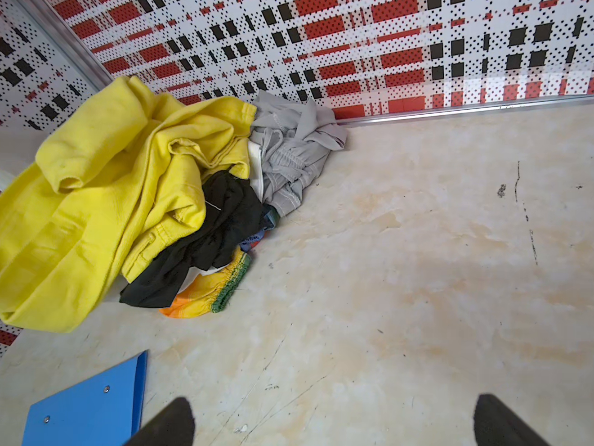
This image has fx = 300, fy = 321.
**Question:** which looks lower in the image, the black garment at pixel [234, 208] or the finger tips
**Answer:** In the image, the finger tips appear lower than the black garment at pixel [234, 208].

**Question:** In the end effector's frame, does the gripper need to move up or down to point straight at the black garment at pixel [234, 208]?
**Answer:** Move the gripper down.

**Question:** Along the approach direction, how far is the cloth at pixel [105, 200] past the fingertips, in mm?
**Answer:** I'd say 269 mm.

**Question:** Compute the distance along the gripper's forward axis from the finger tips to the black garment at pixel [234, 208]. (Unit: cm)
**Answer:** Around 30.3 cm forward.

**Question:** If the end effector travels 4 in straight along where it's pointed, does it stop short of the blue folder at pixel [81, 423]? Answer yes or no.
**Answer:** Yes.

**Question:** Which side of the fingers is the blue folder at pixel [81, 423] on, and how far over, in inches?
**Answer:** 12.0 in to the left, approximately.

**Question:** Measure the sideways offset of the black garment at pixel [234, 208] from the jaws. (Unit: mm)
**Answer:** Should be 125 mm to the left.

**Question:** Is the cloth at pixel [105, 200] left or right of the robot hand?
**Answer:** The answer is left.

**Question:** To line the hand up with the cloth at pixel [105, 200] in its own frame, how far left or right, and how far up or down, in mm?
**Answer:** Move 258 mm to the left and 26 mm down.

